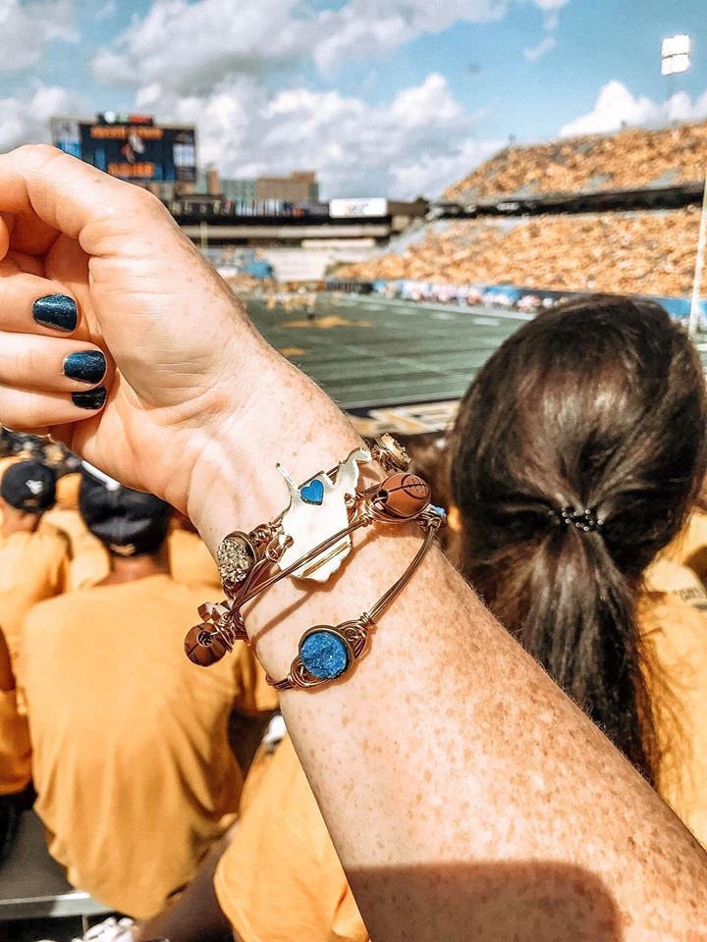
What is the maximum extent of the west virginia state-shaped charm at (x=320, y=517), in centimeters? Number only. -> 3.7
What distance is the west virginia state-shaped charm at (x=320, y=517) from the camera at, in centimeters? Number only. -> 27.0
I want to know how far the bangle bracelet set at (x=316, y=560) is from the camera. Use centimeters. Number only. -> 26.6
Check the length of the bangle bracelet set at (x=316, y=560). Use centimeters. Number only. -> 7.5
